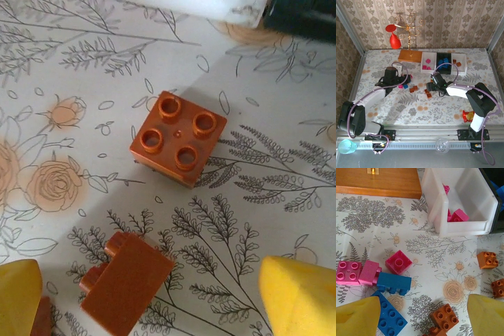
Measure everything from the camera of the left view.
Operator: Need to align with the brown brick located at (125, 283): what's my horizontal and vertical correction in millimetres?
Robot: Left 9 millimetres / down 4 millimetres.
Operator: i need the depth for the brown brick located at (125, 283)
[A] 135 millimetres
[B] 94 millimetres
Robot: B
